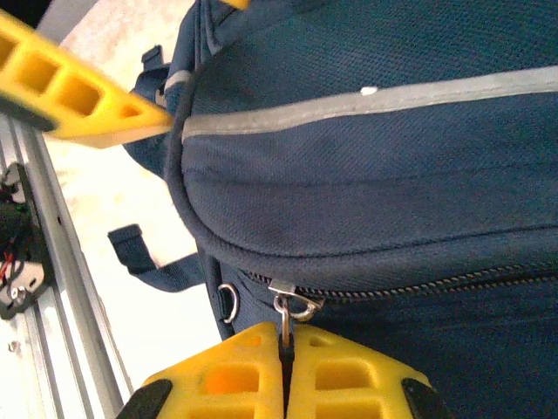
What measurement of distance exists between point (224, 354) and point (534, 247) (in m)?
0.069

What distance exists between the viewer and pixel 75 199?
1.200ft

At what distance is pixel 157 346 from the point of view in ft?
0.857

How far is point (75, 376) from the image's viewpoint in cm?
28.7

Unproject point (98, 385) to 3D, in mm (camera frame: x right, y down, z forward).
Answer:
(-145, 139, 274)

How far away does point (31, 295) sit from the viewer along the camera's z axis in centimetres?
33.7

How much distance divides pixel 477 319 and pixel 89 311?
31.3 centimetres

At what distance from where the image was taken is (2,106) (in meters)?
0.098

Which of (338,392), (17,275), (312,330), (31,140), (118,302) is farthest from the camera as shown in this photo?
(31,140)

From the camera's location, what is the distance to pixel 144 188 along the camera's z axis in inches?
12.72

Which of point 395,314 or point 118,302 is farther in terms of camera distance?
point 118,302

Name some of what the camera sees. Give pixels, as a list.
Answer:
- zip track (419, 286)

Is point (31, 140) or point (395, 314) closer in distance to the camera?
point (395, 314)

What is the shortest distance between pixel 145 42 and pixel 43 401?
38.5 cm

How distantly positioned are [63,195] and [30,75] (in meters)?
0.324

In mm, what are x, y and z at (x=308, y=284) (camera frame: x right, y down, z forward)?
(7, 17, 82)

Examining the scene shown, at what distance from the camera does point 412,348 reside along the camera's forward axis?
0.103 meters

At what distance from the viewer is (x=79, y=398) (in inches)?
10.94
